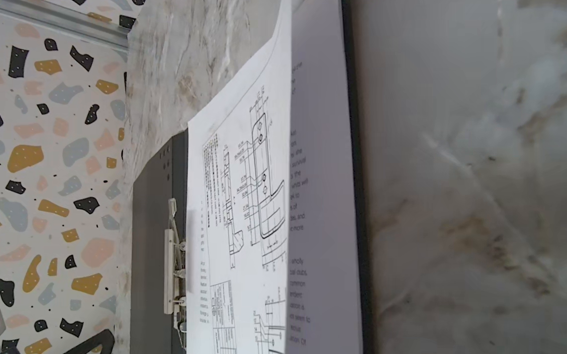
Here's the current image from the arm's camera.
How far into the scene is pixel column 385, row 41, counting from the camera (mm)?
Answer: Looks like 146 millimetres.
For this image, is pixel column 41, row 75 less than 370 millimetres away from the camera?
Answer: No
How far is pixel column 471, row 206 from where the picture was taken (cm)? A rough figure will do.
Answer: The camera is 11 centimetres from pixel column 471, row 206.
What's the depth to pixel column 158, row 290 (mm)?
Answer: I'd estimate 364 millimetres.
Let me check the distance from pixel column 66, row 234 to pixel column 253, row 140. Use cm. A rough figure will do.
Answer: Straight line: 60 centimetres.
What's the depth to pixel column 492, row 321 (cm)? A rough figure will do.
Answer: It's roughly 10 centimetres from the lens.
